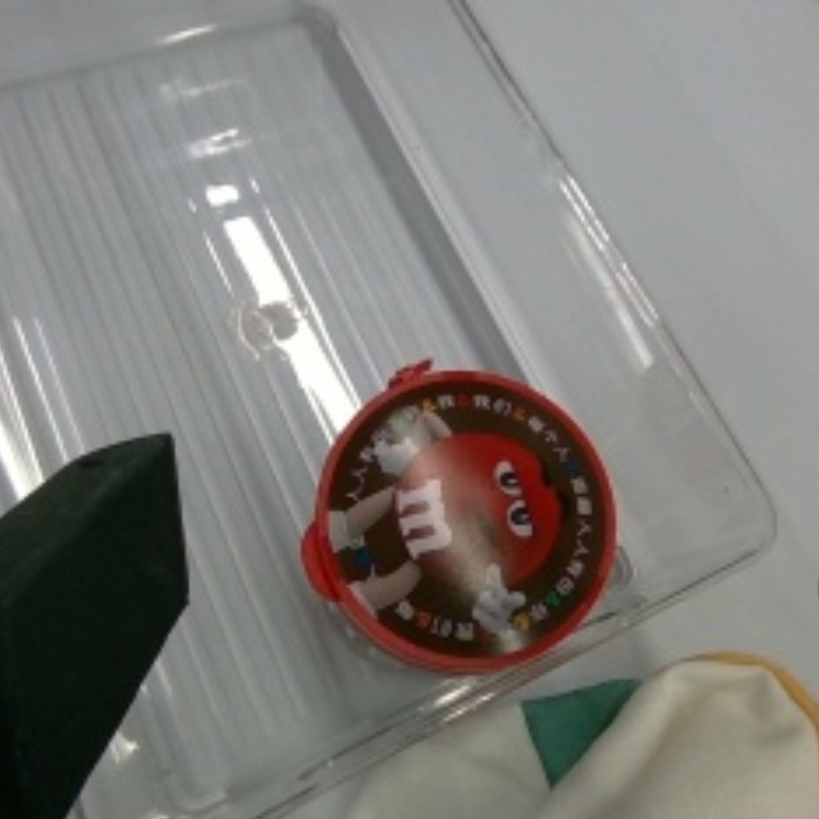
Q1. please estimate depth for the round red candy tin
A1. 0.154m

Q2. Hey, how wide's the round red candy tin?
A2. 0.062m

